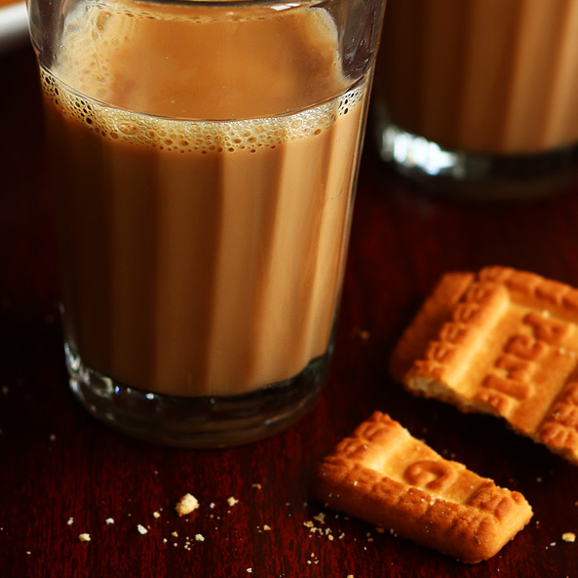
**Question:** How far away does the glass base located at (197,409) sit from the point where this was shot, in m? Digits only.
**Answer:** 0.344

